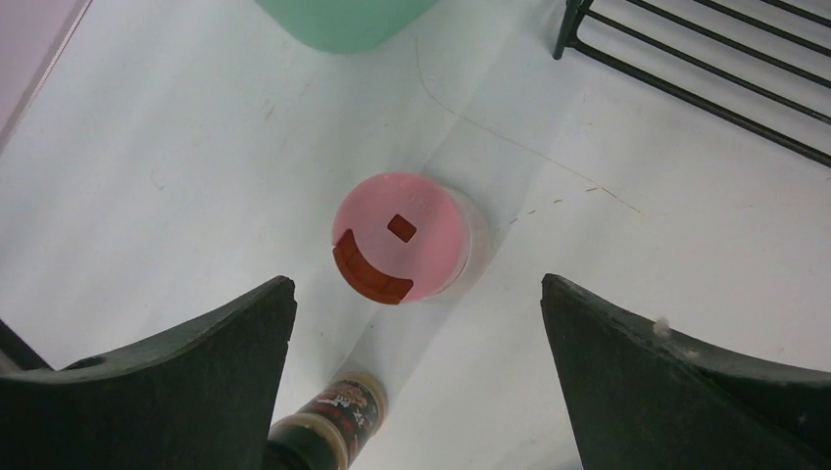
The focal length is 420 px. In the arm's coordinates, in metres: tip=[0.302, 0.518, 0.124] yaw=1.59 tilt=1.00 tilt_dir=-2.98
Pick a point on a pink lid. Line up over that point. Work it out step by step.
Pink lid: at (399, 230)
Going straight down, the gripper lands at: (417, 285)
Offset right in the picture ≈ -0.005 m
Offset up in the picture ≈ 0.018 m
Picture right, in the arm's axes = (cos(yaw), sin(yaw)) = (cos(1.59), sin(1.59)) = (-0.019, 1.000)
Picture up, in the arm's axes = (-sin(yaw), cos(yaw)) = (-1.000, -0.019)
Move = offset right * picture right + offset up * picture up = -0.005 * (-0.019, 1.000) + 0.018 * (-1.000, -0.019) = (-0.018, -0.005) m
Goal = tip + move = (0.302, 0.518) + (-0.018, -0.005) = (0.284, 0.513) m
Length of the move = sqrt((-0.018)^2 + (-0.005)^2) = 0.019 m
Already lined up (within 0.02 m)? 0.019 < 0.02, so yes
